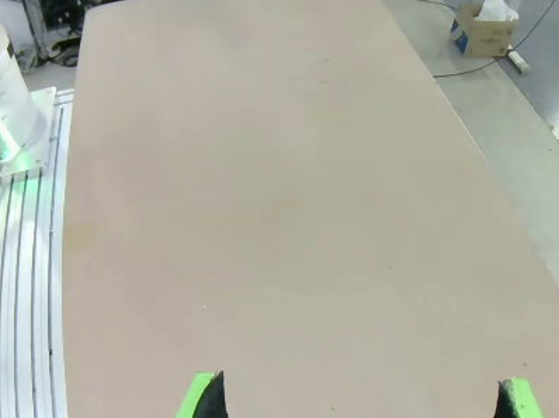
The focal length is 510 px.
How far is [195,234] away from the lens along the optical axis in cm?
62.2

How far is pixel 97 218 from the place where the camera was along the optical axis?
639 millimetres

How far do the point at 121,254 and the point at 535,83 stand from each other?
2.43m

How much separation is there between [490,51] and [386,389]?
241.7 cm

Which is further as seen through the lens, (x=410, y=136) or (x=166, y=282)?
(x=410, y=136)

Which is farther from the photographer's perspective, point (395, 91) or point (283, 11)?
point (283, 11)

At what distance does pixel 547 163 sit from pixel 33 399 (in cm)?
207.8

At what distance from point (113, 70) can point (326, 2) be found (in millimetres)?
450

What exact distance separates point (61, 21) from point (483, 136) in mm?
2144

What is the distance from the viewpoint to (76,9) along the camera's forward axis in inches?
90.33

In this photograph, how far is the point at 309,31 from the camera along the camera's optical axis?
0.90 meters

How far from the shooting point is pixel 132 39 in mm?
895

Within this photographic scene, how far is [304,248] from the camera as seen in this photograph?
1.997 ft

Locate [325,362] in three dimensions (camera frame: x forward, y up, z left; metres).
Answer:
(0.518, -0.164, -0.047)

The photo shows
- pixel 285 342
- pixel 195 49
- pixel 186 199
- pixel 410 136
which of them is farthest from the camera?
pixel 195 49

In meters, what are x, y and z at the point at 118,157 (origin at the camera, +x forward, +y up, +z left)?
(0.704, 0.075, 0.234)

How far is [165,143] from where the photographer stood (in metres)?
0.72

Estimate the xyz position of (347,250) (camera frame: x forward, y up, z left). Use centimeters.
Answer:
(60.6, -5.0, -8.3)

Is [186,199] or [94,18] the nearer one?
[186,199]

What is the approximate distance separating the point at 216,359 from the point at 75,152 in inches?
15.64

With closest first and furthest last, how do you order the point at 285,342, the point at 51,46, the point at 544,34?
the point at 285,342, the point at 51,46, the point at 544,34

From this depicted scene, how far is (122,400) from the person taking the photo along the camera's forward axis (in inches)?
19.35

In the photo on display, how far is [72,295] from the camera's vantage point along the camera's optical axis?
0.57 m
